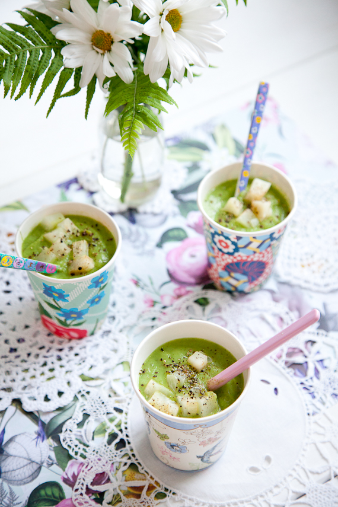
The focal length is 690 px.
Find the true width of the glass vase.
5.8 centimetres

Find the true width of the cup of green soup near (188,393).
7.6 centimetres

What is the length of the cube of celeriac near (164,404) at its widest or tallest, whichever is longer?
2.0 centimetres

i need the depth for the cube of celeriac near (164,404)
44.8 centimetres

Which is farther away in this picture, the cup of green soup near (188,393) or the glass vase?
the glass vase

